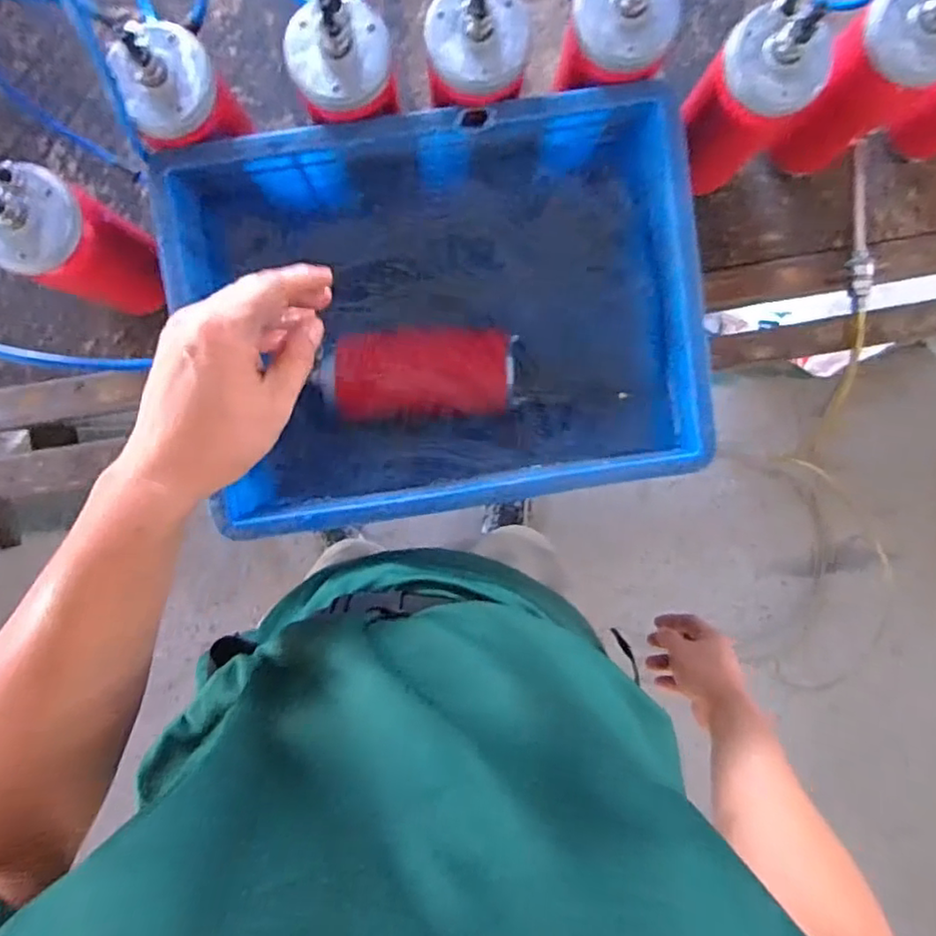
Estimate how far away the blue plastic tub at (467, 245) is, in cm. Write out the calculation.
Opposite edges: (167, 305), (693, 223)
Physical span ~ 45.3 cm
Span in the image = sqrt((693 - 167)**2 + (305 - 223)**2) = 532 px
Focal length ~ 610 px
Distance from the camera = focal length * physical span / span in the image = 610 * 45.3 / 532 = 51.9 cm
